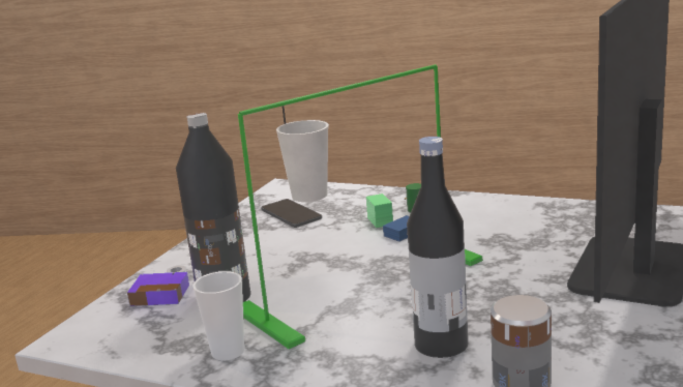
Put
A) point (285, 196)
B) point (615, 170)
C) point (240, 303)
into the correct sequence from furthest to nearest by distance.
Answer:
point (285, 196), point (240, 303), point (615, 170)

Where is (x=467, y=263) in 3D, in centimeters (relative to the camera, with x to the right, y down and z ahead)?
(21.5, 12.0, 133.1)

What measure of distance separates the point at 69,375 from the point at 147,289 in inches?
7.66

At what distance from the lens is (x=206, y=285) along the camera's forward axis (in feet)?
3.699

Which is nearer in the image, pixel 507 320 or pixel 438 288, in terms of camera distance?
pixel 507 320

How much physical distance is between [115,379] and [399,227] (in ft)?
1.917

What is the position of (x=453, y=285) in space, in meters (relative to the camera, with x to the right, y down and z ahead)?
(0.150, 0.122, 1.039)

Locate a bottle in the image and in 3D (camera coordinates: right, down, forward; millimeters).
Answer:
(437, 261), at (126, 89, 1022)

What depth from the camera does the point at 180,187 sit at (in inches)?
47.79

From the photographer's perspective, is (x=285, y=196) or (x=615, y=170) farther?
(x=285, y=196)

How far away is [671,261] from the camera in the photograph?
4.124 ft

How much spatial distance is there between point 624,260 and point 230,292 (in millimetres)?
650

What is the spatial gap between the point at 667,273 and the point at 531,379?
0.401 m

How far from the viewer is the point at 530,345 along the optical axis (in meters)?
0.936

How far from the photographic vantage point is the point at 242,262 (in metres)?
1.266

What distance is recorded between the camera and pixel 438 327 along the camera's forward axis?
3.466ft

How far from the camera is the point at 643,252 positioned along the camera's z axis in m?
1.214

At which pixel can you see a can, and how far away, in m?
(521,347), 0.938 m

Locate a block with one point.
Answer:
(379, 210)

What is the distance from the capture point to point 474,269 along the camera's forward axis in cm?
131.6
